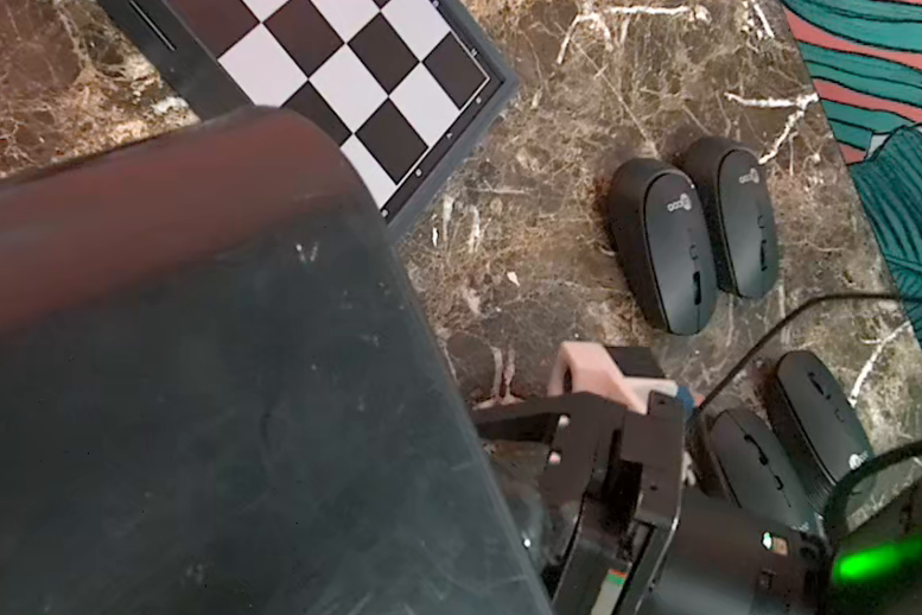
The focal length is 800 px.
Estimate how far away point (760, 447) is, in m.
0.44
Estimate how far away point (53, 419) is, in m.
0.11
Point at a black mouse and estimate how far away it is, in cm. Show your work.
Pixel: (655, 205)
Opposite edges: (634, 160), (693, 333)
Size in pixels = √((693 - 634)² + (333 - 160)²) = 183 px
Real size ≈ 9.5 cm
Distance = focal length × real size / size in pixels = 800 × 9.5 / 183 = 41.5 cm
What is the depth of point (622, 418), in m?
0.28
